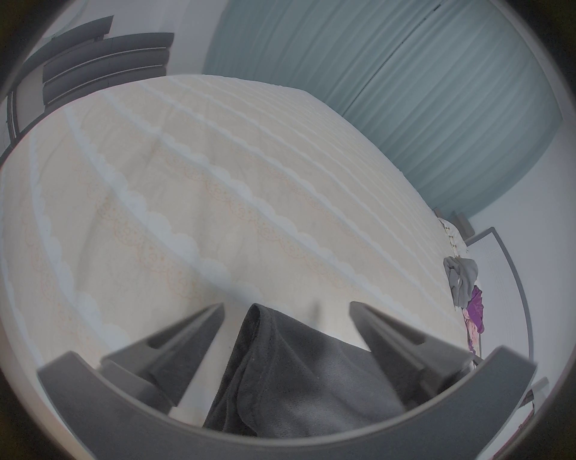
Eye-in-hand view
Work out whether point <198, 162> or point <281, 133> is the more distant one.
Point <281, 133> is more distant.
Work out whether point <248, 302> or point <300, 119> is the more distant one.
Point <300, 119> is more distant.
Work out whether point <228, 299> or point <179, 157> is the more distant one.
Point <179, 157> is more distant.
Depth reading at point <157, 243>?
It's roughly 0.091 m from the lens.
